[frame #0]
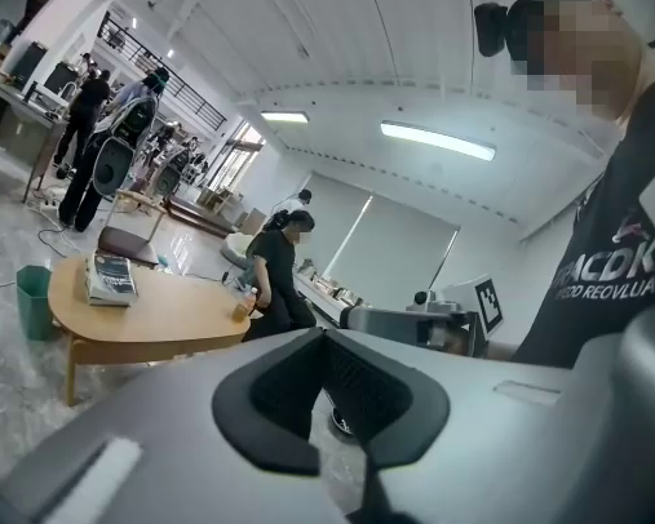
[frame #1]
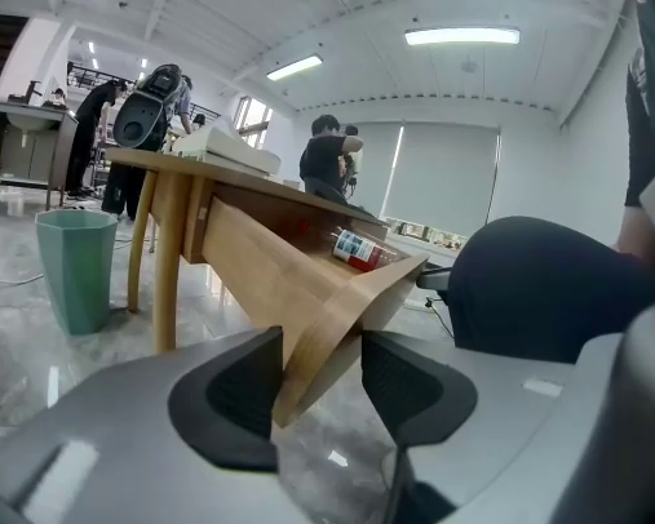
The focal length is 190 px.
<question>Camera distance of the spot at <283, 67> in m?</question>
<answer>2.14 m</answer>
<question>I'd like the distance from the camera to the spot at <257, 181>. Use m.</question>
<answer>0.22 m</answer>
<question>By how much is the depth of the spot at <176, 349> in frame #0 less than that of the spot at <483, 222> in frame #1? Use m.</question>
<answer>1.95 m</answer>
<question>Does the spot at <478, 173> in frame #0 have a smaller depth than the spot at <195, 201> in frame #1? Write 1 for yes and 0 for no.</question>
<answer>0</answer>
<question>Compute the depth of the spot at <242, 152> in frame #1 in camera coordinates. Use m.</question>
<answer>0.34 m</answer>
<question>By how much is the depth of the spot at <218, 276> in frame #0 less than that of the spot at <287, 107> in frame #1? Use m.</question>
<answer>1.39 m</answer>
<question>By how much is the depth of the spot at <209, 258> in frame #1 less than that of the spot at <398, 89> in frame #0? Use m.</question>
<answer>1.31 m</answer>
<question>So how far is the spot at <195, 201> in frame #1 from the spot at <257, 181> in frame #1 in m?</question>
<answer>0.09 m</answer>
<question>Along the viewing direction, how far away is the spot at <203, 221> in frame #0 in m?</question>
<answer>3.86 m</answer>
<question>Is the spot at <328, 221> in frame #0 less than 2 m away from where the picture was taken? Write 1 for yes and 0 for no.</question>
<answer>0</answer>
